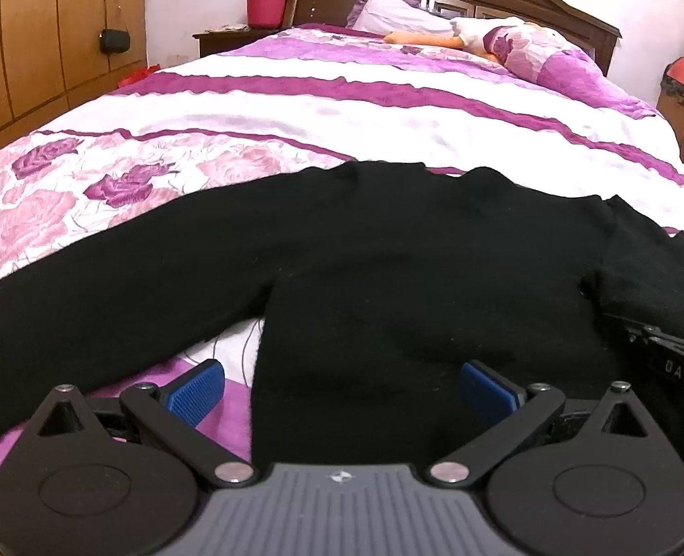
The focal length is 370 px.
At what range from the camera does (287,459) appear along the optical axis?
0.135 meters

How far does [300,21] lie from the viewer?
164.9cm

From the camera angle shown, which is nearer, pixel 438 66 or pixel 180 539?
pixel 180 539

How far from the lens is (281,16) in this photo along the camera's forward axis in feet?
5.364

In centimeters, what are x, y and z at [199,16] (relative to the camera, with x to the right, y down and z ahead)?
(-92.7, -169.7, 179.1)

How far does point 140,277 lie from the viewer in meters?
0.197

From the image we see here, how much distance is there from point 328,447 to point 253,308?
8.4 cm

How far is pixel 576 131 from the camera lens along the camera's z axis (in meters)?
0.587

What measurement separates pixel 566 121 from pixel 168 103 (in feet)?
2.469

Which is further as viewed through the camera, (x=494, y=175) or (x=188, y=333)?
(x=494, y=175)

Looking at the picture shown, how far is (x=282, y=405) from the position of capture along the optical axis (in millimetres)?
151

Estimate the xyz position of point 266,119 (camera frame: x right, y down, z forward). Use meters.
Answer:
(-0.092, -0.192, 0.408)

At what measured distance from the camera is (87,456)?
0.054m

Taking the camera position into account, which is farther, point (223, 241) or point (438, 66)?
point (438, 66)

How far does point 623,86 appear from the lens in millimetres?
1576

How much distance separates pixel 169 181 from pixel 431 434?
0.279 m

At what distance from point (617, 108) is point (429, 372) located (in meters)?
1.092

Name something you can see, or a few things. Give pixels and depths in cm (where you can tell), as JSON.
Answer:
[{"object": "red bucket", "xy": [265, 6], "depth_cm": 155.8}, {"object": "black cardigan", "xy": [393, 274], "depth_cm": 21.7}, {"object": "bed cover", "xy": [393, 103]}, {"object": "folded sleeve", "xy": [655, 280]}]
